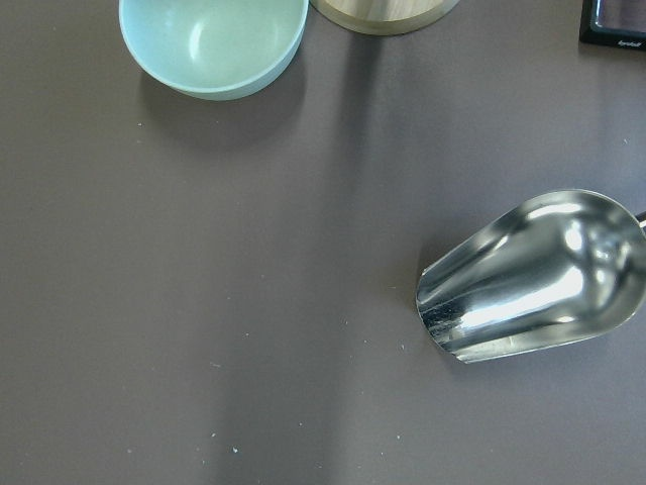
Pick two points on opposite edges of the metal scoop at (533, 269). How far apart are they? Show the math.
Actual span: about 10.3 cm
Endpoints: (520, 205), (549, 348)
Apparent span = sqrt((549 - 520)^2 + (348 - 205)^2) = 146 px
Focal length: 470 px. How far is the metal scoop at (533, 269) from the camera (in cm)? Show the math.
Distance = focal length * actual span / apparent span = 470 * 10.3 / 146 = 33.2 cm
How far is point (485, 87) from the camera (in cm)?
36.6
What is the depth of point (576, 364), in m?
0.334
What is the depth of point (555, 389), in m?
0.333
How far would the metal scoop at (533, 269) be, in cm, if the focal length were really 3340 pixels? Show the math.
Distance = focal length * actual span / apparent span = 3340 * 10.3 / 146 = 235.6 cm
